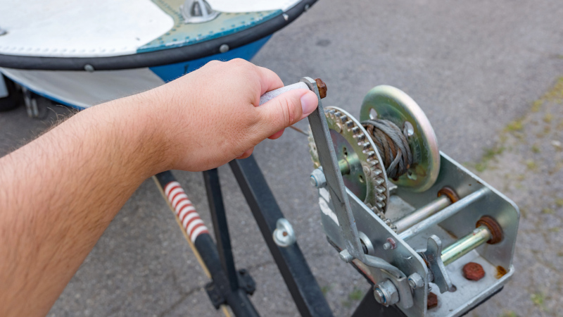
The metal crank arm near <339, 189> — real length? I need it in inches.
It comes to about 7 inches.
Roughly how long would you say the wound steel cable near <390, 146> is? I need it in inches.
Best guess, 3 inches.
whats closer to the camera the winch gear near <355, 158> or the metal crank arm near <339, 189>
I'd say the metal crank arm.
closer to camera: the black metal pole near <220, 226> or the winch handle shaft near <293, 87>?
The winch handle shaft.
